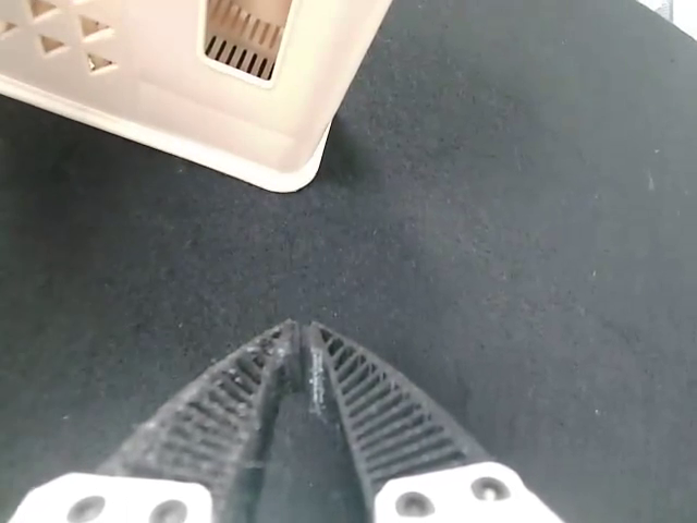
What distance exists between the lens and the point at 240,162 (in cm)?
19.0

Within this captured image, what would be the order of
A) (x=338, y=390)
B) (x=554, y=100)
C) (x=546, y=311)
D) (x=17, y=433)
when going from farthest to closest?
(x=554, y=100), (x=546, y=311), (x=17, y=433), (x=338, y=390)

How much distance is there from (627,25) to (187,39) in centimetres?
29.9

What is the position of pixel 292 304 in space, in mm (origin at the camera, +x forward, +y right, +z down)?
(183, -18, 19)

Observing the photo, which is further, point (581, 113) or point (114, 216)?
point (581, 113)

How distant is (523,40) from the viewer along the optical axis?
0.919 feet

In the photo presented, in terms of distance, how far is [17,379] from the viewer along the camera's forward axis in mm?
150

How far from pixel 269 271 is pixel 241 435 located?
3.89 inches

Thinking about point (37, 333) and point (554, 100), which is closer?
point (37, 333)

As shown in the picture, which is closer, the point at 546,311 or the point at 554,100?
the point at 546,311

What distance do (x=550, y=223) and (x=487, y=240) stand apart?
0.124 ft

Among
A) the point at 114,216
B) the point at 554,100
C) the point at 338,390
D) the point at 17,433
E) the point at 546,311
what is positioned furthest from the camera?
the point at 554,100

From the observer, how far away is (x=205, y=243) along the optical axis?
0.182m

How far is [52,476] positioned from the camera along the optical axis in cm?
14.3

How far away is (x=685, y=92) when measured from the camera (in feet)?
1.014

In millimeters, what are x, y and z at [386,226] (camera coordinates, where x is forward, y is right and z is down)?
(208, 19, -12)

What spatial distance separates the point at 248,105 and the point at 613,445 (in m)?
0.193

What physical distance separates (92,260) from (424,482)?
0.137m

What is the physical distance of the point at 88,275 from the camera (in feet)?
0.546

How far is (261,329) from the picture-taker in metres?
0.176

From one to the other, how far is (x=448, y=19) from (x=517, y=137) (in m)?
0.077

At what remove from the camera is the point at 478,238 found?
220 millimetres

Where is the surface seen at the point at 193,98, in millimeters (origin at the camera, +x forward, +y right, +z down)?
(164, -49, -51)
